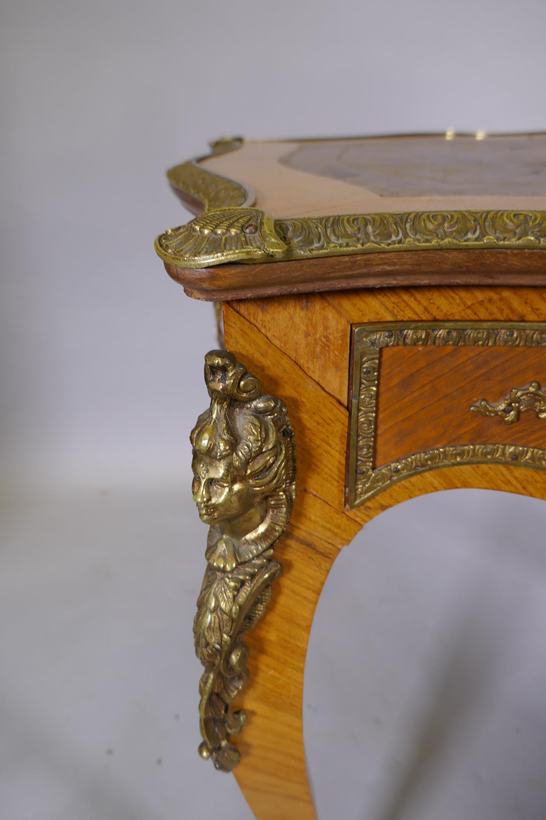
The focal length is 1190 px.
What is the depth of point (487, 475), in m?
0.714
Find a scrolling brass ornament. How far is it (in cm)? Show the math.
Pixel: (236, 534)
Opposite edges: (222, 770), (245, 370)
Apparent size = √((245 - 222)² + (770 - 370)²) = 401 px
Real size ≈ 23.5 cm
Distance from the camera = focal length × real size / apparent size = 1190 × 23.5 / 401 = 69.7 cm
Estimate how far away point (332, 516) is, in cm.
72.6
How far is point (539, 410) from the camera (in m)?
0.684
